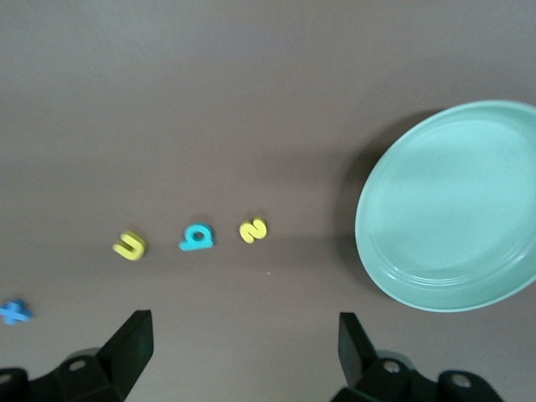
- How far sideways must you move the gripper to be aligned with the pale mint-green plate at (445, 219)?
- Right by 181 millimetres
- What's the approach-axis offset to the pale mint-green plate at (445, 219) from the fingertips?
- 147 millimetres
